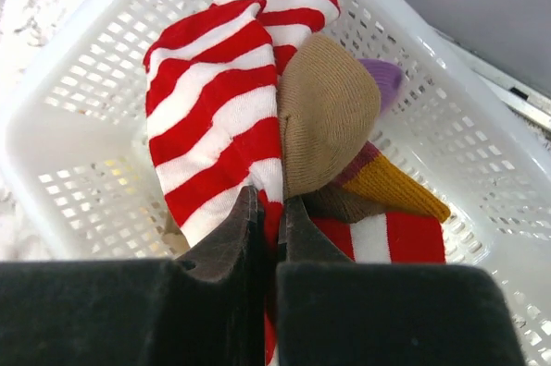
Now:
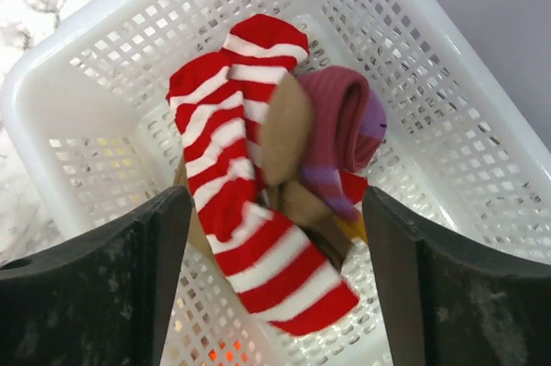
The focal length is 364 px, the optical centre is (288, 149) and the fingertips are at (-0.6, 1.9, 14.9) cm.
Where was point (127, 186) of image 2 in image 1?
[135, 200]
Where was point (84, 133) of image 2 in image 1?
[74, 162]
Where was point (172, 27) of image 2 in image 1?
[143, 38]
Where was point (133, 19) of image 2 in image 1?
[100, 40]
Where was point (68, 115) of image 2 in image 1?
[56, 148]
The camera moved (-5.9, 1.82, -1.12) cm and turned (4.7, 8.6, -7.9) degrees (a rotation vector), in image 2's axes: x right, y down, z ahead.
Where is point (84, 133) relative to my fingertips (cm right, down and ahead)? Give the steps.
Same point in image 1: (74, 162)
Lens distortion: small
With the camera's turn undone = (74, 162) rotated by (-4.7, -8.6, 7.9) degrees = (-10, 158)
Disparity in x = -10 - 84 = -94 px
Pixels from centre = -10 - 288 = -298 px
Depth = (focal length × move right - pixels from centre × move ahead) / disparity = (364 × (-5.9) - (-298) × (-1.12)) / (-94) = (-2147.6 - 333.76) / (-94) = -2481.36 / (-94) = 26.4 cm
Right of the camera ≈ -15.0 cm
Down from the camera ≈ -1.2 cm
Offset = (right, down, depth) - fingertips = (-15.0, -1.2, 26.4) - (-0.6, 1.9, 14.9) = (-14.4, -3.1, 11.5) cm
Between the fingers? no
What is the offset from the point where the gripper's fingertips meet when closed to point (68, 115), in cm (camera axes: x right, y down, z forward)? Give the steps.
Same point in image 1: (56, 148)
Lens distortion: small
With the camera's turn undone = (56, 148) rotated by (-4.7, -8.6, 7.9) degrees = (-29, 140)
Disparity in x = -29 - 68 = -97 px
Pixels from centre = -29 - 288 = -317 px
Depth = (focal length × move right - pixels from centre × move ahead) / disparity = (364 × (-5.9) - (-317) × (-1.12)) / (-97) = (-2147.6 - 355.04) / (-97) = -2502.64 / (-97) = 25.8 cm
Right of the camera ≈ -15.8 cm
Down from the camera ≈ -2.5 cm
Offset = (right, down, depth) - fingertips = (-15.8, -2.5, 25.8) - (-0.6, 1.9, 14.9) = (-15.2, -4.4, 10.9) cm
Between the fingers? no
